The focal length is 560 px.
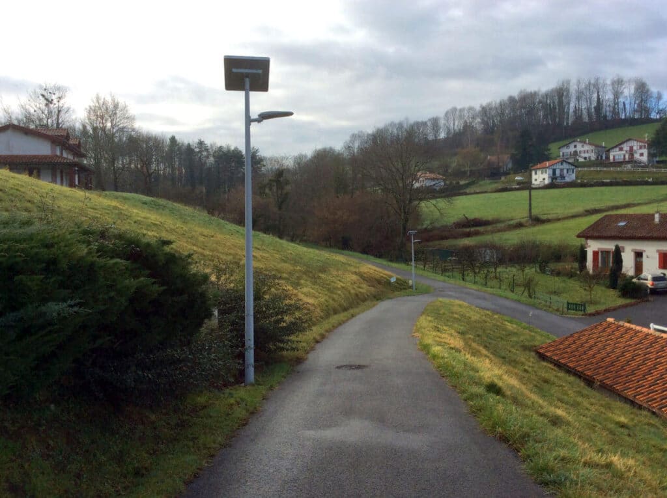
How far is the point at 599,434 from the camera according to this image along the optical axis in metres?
9.88

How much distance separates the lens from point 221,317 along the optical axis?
11.0 metres

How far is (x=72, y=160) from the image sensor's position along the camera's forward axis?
38.3m

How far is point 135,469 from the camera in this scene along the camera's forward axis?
219 inches

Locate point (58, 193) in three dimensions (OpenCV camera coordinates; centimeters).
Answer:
(-1187, -239, 2428)

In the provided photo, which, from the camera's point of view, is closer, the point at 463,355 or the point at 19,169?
the point at 463,355

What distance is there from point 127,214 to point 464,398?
71.0 feet

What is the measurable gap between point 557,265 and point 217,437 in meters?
49.0

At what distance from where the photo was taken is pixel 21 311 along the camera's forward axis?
423cm

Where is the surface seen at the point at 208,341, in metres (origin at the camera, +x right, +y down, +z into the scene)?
(-1.82, 1.35, 8.18)

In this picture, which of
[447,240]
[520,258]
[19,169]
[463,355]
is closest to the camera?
[463,355]

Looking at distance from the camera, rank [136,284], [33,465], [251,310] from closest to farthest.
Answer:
[33,465] → [136,284] → [251,310]

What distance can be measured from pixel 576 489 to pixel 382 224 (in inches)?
2305

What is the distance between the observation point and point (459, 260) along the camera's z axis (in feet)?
173

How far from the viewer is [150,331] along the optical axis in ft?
20.9

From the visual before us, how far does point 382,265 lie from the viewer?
174 ft

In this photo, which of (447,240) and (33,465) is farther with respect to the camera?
(447,240)

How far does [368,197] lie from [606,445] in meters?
55.9

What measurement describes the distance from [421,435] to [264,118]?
6372 mm

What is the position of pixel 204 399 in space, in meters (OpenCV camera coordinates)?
(-1.92, 2.24, 8.37)

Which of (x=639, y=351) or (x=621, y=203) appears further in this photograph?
(x=621, y=203)

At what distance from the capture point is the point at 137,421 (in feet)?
21.1

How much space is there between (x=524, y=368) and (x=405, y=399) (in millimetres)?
8842
